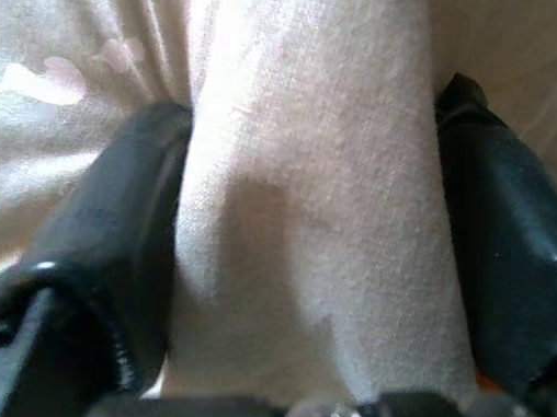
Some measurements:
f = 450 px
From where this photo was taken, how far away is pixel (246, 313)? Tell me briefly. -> Approximately 0.068 m.
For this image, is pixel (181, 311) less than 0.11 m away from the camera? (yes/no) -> Yes
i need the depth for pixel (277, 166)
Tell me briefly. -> Around 0.062 m.
